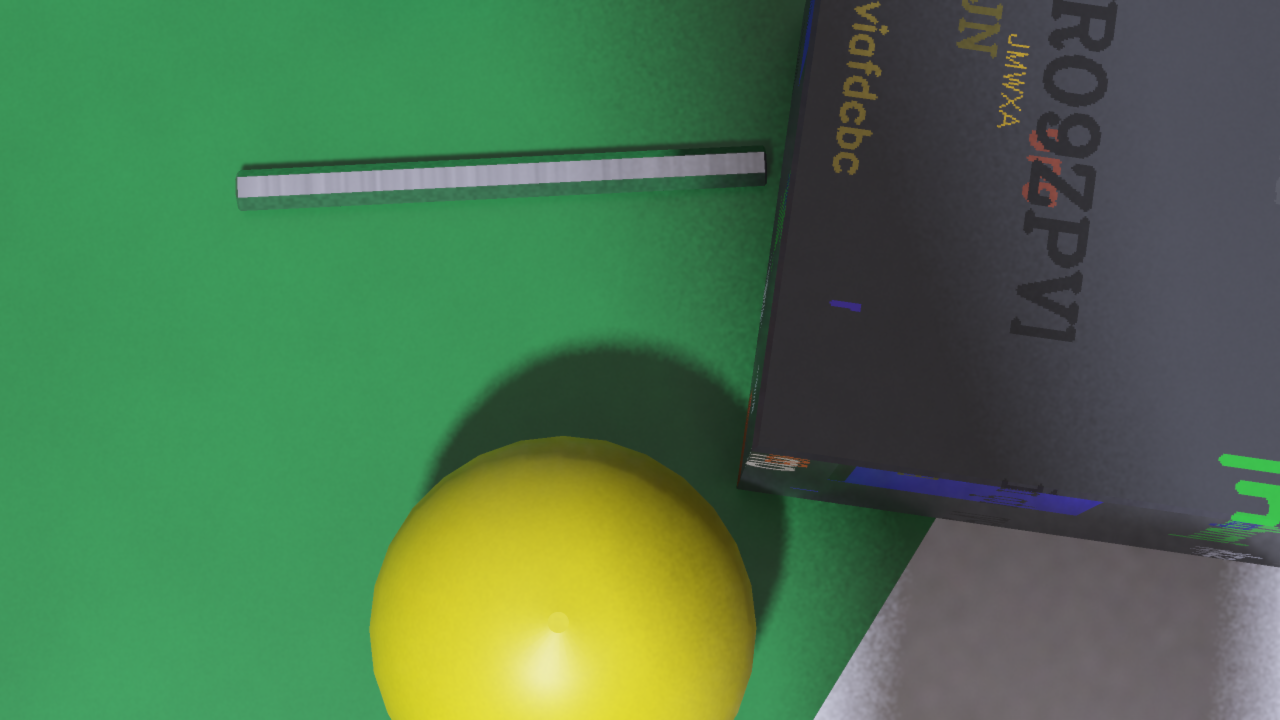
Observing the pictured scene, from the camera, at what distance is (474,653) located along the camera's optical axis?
0.42 m

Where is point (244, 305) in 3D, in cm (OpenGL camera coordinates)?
(-6.3, 0.9, -47.9)

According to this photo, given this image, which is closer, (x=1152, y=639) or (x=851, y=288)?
(x=851, y=288)

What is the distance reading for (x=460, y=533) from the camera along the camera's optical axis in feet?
1.40

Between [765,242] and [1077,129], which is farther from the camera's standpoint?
[765,242]

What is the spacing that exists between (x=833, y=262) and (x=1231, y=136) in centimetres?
5.8

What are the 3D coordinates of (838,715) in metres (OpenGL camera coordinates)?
(0.031, -0.056, -0.472)

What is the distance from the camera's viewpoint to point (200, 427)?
477 millimetres

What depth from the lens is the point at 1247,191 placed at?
41.4 centimetres

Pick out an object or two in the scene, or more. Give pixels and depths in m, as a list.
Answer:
- ball (563, 593): 0.417 m

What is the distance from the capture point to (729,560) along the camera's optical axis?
1.426 ft

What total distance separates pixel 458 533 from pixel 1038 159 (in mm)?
96

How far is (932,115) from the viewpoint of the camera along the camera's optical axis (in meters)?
0.41

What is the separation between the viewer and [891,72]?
1.366 ft

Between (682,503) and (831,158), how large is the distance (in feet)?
0.18

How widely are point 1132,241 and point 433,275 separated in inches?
4.74

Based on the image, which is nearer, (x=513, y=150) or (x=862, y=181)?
(x=862, y=181)

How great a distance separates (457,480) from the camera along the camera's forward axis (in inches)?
17.16
